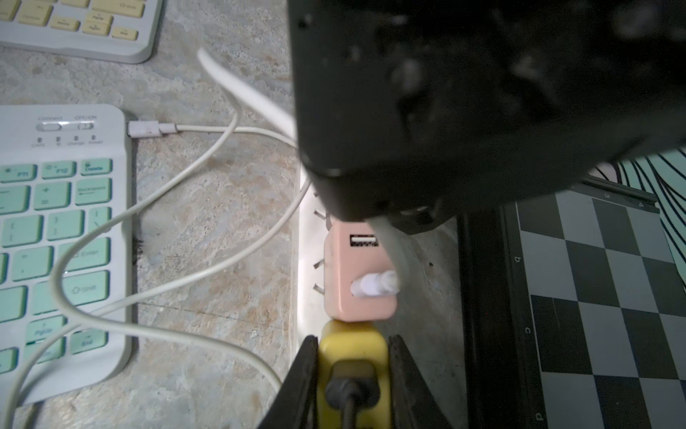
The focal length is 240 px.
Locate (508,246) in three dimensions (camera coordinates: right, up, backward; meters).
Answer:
(0.104, -0.021, -0.157)

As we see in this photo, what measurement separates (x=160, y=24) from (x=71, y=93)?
0.250ft

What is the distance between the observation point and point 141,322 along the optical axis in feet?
0.421

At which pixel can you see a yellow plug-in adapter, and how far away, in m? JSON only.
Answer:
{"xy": [352, 357], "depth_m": 0.075}

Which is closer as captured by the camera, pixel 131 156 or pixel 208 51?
pixel 131 156

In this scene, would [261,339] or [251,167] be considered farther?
[251,167]

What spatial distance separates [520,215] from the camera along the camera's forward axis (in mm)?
170

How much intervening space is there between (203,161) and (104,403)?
127 mm

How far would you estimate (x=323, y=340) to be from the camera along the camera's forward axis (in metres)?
0.077

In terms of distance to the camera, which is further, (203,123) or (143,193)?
(203,123)

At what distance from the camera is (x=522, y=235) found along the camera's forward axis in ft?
0.538

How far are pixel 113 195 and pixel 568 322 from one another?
0.944ft

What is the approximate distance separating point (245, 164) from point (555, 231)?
0.742 ft

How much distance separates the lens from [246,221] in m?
0.157

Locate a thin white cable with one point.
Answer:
[222, 129]

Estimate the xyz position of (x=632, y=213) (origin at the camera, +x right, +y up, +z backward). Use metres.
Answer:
(0.245, -0.001, -0.207)

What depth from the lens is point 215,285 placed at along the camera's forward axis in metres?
0.142

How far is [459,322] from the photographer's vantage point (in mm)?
174

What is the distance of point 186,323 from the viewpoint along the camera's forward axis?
133 millimetres
